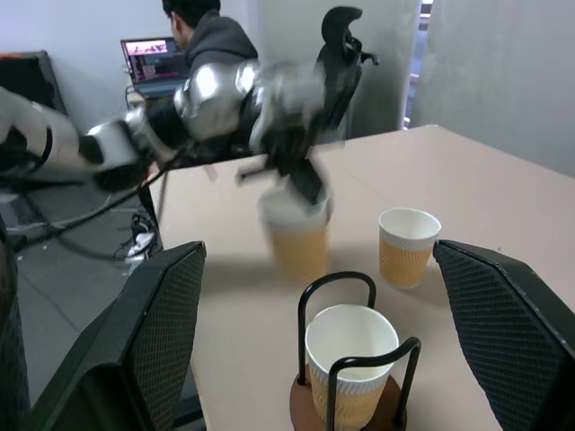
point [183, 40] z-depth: 128.1 cm
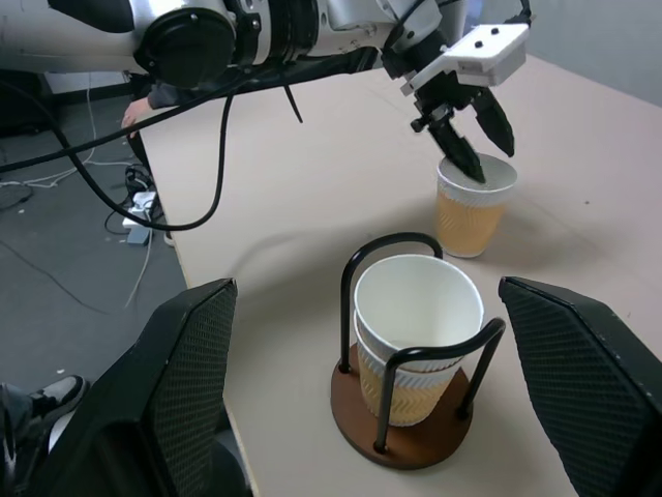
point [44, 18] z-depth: 22.1 cm
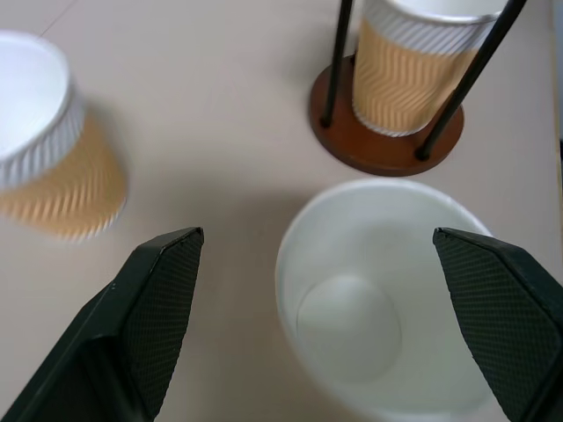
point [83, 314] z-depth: 6.2 cm
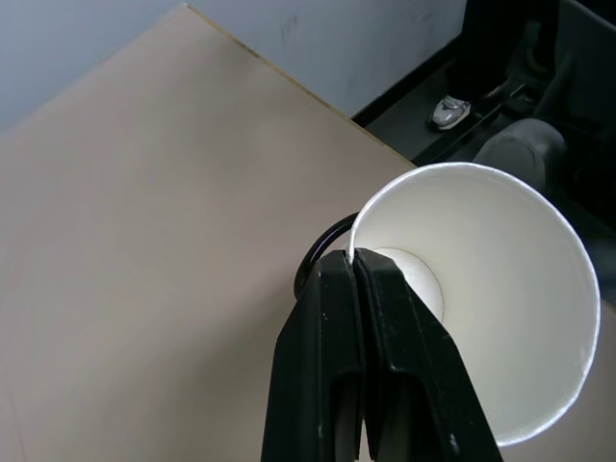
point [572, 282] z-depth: 9.6 cm
